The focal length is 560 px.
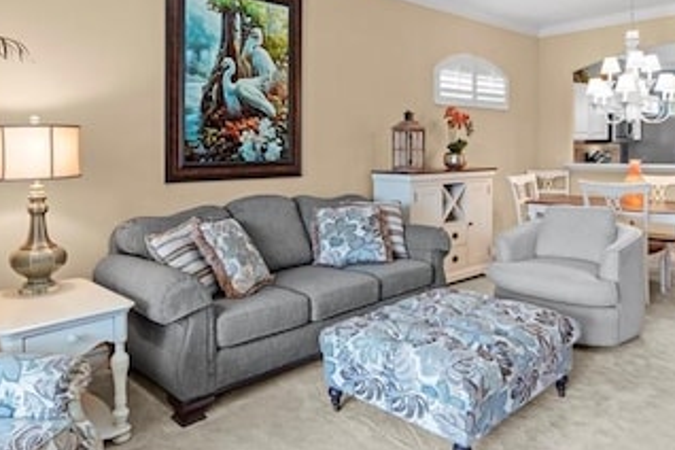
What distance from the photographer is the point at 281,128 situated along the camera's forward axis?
4.13 meters

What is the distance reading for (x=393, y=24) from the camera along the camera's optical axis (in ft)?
16.3

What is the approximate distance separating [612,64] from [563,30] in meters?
2.04

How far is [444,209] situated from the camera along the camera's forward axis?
497cm

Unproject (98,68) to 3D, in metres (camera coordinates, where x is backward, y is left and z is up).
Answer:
(-3.08, 1.41, 0.92)

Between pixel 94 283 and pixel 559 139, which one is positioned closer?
pixel 94 283

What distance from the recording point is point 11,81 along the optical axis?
2752 mm

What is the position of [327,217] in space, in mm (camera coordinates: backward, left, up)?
(-3842, 79, 73)

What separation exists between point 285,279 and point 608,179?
16.0ft

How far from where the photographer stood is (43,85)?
9.43ft

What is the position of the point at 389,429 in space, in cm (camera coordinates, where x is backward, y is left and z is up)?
(-267, -22, -90)

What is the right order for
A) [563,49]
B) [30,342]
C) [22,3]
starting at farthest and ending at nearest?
[563,49] > [22,3] > [30,342]

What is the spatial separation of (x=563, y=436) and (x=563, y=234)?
1.75 m

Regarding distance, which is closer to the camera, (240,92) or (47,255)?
(47,255)

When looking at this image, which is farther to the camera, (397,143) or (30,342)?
(397,143)

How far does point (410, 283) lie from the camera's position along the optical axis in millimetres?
3779

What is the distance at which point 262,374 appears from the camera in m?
2.98

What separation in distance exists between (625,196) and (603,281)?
1.62 m

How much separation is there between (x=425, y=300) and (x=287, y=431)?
1.00 m

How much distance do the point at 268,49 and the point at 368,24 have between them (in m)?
1.20

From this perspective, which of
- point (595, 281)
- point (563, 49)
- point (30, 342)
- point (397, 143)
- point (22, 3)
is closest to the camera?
point (30, 342)

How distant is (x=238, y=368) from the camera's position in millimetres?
2842

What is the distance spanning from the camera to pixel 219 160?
377 centimetres
